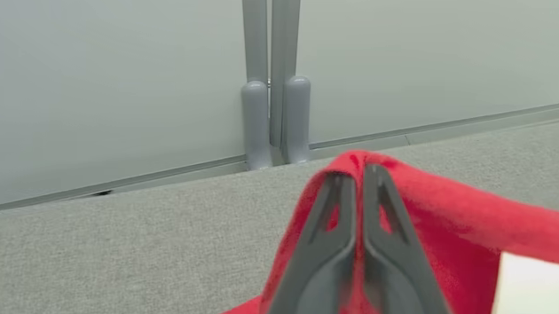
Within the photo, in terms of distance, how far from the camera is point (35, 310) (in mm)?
299

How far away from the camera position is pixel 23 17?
0.521 m

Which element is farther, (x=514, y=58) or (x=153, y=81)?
(x=514, y=58)

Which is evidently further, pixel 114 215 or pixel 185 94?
pixel 185 94

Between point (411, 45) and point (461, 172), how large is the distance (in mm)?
353

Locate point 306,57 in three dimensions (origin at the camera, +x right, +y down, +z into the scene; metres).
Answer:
(0.042, -0.151, 0.654)

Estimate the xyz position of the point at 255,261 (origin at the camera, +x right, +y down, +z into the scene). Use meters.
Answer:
(-0.016, 0.075, 0.320)

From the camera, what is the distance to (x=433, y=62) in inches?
28.28

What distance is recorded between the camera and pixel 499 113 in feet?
2.873

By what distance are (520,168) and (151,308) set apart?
0.343 meters

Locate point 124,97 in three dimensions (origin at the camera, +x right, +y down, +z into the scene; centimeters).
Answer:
(-20.9, -8.3, 63.0)

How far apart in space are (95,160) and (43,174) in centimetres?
7.5

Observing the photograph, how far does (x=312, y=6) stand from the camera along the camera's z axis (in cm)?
59.4

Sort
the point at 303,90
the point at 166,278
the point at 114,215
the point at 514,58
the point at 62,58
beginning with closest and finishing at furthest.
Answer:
the point at 166,278 → the point at 114,215 → the point at 62,58 → the point at 303,90 → the point at 514,58

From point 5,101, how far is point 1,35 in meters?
0.096

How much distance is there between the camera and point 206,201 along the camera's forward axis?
1.206 feet

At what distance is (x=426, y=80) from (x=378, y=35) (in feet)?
0.512

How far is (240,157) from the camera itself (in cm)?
77.6

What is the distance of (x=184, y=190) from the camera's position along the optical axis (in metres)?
0.379

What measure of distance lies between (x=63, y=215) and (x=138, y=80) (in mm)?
298

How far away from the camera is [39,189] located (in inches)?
28.01

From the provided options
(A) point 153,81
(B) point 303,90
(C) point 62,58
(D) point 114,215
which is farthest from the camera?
(B) point 303,90

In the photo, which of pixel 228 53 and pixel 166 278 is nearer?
pixel 166 278
